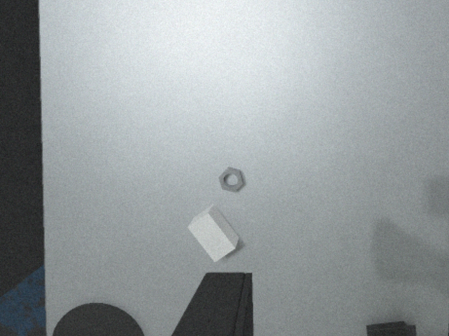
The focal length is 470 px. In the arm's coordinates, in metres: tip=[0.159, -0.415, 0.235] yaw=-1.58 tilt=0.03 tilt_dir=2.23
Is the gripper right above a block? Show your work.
Block: pixel (213, 233)
Spot straight below the gripper: (306, 140)
Offset right in the picture: about -0.081 m
Offset up in the picture: about -0.077 m
Picture right, in the arm's axes = (cos(yaw), sin(yaw)) = (cos(-1.58), sin(-1.58)) = (-0.009, -1.000)
Picture up, in the arm's axes = (-sin(yaw), cos(yaw)) = (1.000, -0.009)
Move = offset right * picture right + offset up * picture up = -0.081 * (-0.009, -1.000) + (-0.077) * (1.000, -0.009) = (-0.076, 0.082) m
Target = tip + move = (0.159, -0.415) + (-0.076, 0.082) = (0.083, -0.333) m
Distance to move = sqrt((-0.076)^2 + 0.082^2) = 0.112 m
Lined up (within 0.02 m)? 0.112 >= 0.02, so no
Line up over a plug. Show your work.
Plug: pixel (390, 334)
Spot straight below the gripper: (306, 140)
Offset right in the picture: about 0.077 m
Offset up in the picture: about -0.183 m
Picture right, in the arm's axes = (cos(yaw), sin(yaw)) = (cos(-1.58), sin(-1.58)) = (-0.009, -1.000)
Picture up, in the arm's axes = (-sin(yaw), cos(yaw)) = (1.000, -0.009)
Move = offset right * picture right + offset up * picture up = 0.077 * (-0.009, -1.000) + (-0.183) * (1.000, -0.009) = (-0.184, -0.075) m
Target = tip + move = (0.159, -0.415) + (-0.184, -0.075) = (-0.025, -0.490) m
Distance to move = sqrt((-0.184)^2 + (-0.075)^2) = 0.199 m
Lined up before moving (within 0.02 m)? 0.199 >= 0.02, so no
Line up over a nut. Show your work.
Nut: pixel (226, 184)
Spot straight below the gripper: (306, 140)
Offset right in the picture: about -0.073 m
Offset up in the picture: about -0.039 m
Picture right, in the arm's axes = (cos(yaw), sin(yaw)) = (cos(-1.58), sin(-1.58)) = (-0.009, -1.000)
Picture up, in the arm's axes = (-sin(yaw), cos(yaw)) = (1.000, -0.009)
Move = offset right * picture right + offset up * picture up = -0.073 * (-0.009, -1.000) + (-0.039) * (1.000, -0.009) = (-0.038, 0.073) m
Target = tip + move = (0.159, -0.415) + (-0.038, 0.073) = (0.121, -0.342) m
Distance to move = sqrt((-0.038)^2 + 0.073^2) = 0.082 m
Lined up before moving (within 0.02 m)? 0.082 >= 0.02, so no
